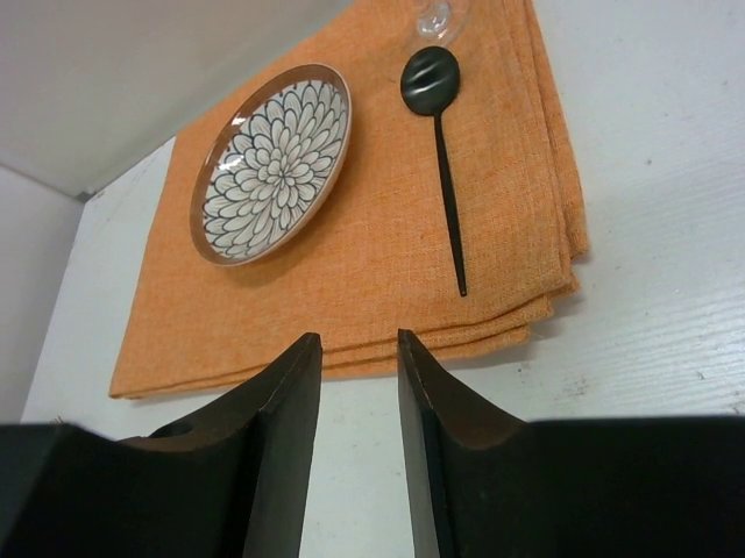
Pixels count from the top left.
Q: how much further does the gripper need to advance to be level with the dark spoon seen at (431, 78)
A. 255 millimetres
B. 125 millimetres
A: A.
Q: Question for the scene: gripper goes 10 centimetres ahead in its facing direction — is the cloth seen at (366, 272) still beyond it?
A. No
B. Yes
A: B.
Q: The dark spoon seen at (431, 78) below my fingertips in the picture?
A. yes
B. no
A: B.
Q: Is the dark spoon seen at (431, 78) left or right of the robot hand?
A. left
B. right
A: B.
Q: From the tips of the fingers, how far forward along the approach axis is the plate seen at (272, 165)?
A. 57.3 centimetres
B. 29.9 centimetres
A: B.
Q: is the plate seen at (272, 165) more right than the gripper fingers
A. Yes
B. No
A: B.
